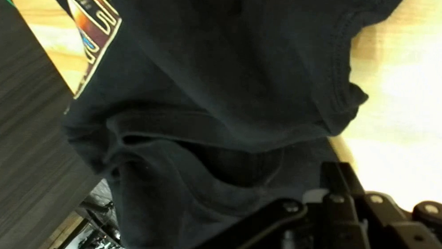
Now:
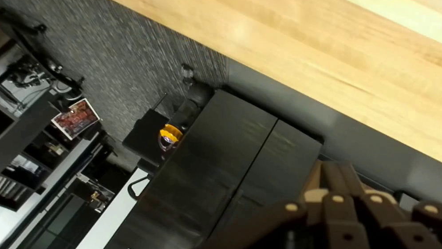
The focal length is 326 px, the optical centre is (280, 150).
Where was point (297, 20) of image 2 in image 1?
out of view
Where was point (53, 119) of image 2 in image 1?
out of view
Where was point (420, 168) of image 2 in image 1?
out of view
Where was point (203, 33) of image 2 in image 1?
out of view
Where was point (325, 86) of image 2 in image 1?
out of view
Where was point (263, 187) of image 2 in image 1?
out of view
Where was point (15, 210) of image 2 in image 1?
out of view
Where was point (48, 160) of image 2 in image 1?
out of view
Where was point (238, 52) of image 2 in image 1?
out of view
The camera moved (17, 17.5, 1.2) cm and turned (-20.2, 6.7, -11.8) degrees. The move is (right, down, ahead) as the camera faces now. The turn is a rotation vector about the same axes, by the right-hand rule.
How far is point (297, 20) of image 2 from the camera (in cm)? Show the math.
In image 1: out of view, so can't triangulate
Depth by eye ≈ 36.5 cm
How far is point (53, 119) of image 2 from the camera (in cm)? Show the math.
In image 1: out of view, so can't triangulate
Depth by eye ≈ 467.8 cm
